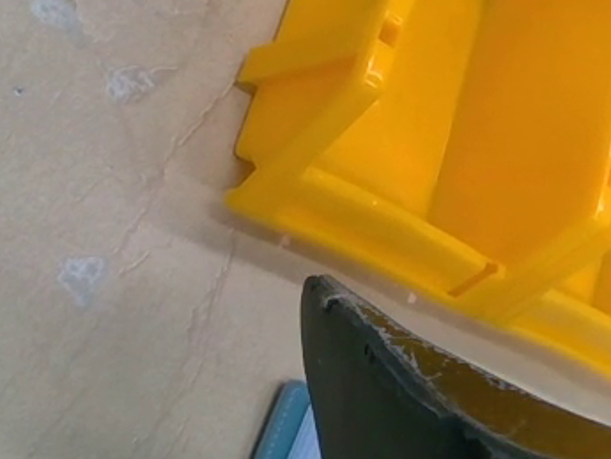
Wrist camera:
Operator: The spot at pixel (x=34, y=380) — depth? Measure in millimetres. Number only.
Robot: 241
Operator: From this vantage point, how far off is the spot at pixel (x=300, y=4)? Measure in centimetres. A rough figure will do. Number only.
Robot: 29
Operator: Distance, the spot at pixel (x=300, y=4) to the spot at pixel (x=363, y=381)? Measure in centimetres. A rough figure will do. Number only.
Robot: 20
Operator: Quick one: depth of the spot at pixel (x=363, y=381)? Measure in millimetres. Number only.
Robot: 110
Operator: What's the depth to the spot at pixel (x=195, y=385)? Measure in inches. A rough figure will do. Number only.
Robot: 11
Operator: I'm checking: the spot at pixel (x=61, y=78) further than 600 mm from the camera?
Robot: No.
